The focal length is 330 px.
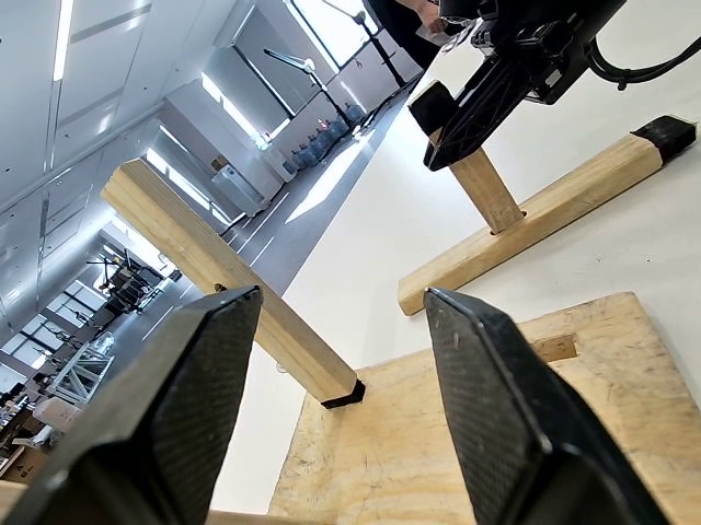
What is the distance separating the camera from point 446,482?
16.2 cm

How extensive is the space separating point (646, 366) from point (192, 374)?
0.568ft

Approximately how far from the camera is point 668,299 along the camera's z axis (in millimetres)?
173

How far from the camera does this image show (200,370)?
2.60 inches

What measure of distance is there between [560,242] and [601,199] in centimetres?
3.9

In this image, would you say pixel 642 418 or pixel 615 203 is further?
pixel 615 203

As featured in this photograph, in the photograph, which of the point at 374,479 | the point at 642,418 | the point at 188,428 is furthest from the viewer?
the point at 374,479

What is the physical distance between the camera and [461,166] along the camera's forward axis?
24.7 cm

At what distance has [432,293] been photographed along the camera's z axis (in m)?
0.096

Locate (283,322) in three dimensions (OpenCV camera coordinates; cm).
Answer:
(-4.6, 2.9, 22.6)

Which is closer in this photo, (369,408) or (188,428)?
(188,428)

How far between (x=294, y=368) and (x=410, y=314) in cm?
12.0

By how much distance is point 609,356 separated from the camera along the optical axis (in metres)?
0.151

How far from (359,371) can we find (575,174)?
0.737ft

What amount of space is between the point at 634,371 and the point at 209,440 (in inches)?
6.55

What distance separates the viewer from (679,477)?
0.110 metres

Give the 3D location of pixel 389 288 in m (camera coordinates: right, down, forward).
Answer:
(0.043, 0.009, 0.365)

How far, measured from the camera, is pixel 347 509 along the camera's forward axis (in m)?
0.187

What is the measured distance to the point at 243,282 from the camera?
0.715 feet

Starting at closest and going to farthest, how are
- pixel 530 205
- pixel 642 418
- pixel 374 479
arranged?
pixel 642 418, pixel 374 479, pixel 530 205

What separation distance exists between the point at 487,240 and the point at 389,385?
5.66 inches

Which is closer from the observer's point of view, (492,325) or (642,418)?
(492,325)

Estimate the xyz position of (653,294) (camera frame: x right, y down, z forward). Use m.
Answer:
(0.164, 0.008, 0.180)
